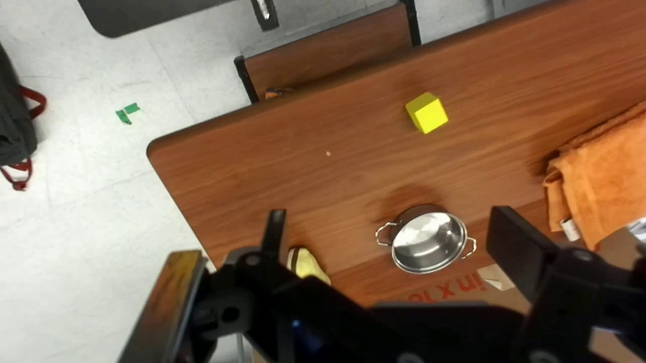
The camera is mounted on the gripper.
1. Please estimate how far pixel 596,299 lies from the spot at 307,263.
The distance from pixel 596,299 to the spot at 307,263 is 0.391 metres.
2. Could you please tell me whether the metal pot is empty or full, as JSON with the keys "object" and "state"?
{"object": "metal pot", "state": "empty"}
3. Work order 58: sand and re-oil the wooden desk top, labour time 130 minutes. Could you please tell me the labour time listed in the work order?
The labour time listed is 130 minutes.
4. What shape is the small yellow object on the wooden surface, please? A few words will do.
A cube
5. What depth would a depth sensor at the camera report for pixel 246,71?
Relative to the camera, pixel 246,71 sits at a depth of 1.052 metres.
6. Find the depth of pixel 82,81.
In camera coordinates, pixel 82,81 has a depth of 1.054 metres.
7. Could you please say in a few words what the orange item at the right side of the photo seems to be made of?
Fabric or cloth
